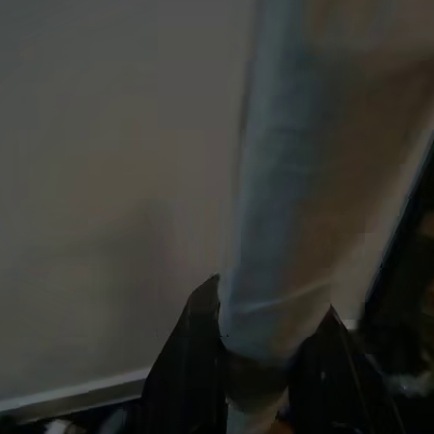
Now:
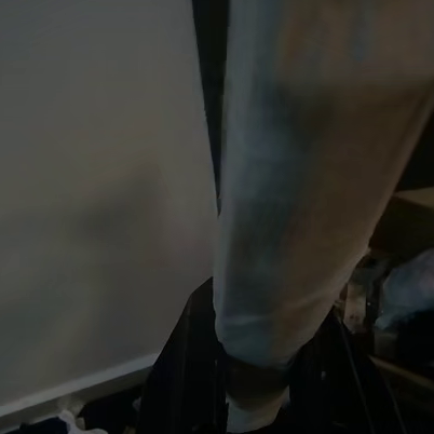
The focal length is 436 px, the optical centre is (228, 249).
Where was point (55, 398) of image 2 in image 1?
hidden
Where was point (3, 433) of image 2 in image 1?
[132, 398]
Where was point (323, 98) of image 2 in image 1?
on the gripper
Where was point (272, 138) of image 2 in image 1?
on the gripper
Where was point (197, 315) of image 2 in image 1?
on the gripper
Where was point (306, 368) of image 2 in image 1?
on the gripper
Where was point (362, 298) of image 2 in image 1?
out of view
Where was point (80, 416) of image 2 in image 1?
hidden
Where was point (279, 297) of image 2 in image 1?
on the gripper
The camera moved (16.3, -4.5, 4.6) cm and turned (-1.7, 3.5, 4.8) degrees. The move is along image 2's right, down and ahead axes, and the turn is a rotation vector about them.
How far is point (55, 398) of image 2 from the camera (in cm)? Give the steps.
Match in image 1: hidden, so can't triangulate
Estimated depth ~ 62.8 cm
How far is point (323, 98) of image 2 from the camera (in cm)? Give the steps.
Match in image 1: it moves with the camera, so can't triangulate
Estimated depth ~ 5.3 cm
